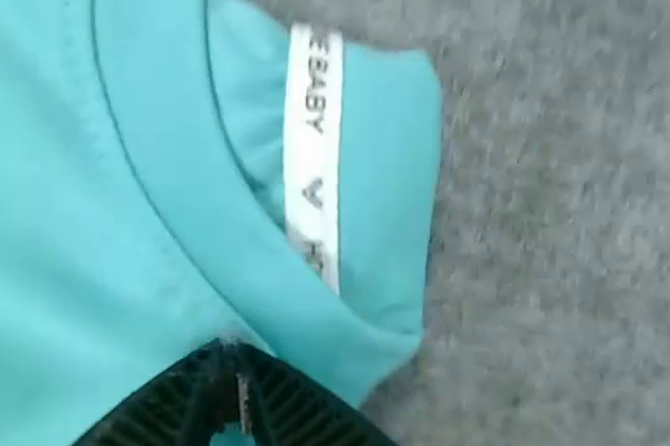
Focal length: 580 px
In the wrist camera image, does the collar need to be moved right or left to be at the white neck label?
Right.
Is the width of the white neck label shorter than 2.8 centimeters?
Yep.
